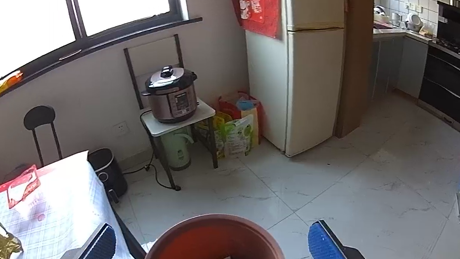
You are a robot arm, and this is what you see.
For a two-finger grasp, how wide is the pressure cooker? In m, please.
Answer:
0.293 metres
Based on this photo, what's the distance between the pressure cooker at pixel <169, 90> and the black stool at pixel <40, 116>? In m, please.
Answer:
0.764 metres
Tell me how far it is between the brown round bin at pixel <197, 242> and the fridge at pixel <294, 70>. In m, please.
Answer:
1.092 metres
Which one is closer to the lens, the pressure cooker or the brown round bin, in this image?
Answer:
The brown round bin
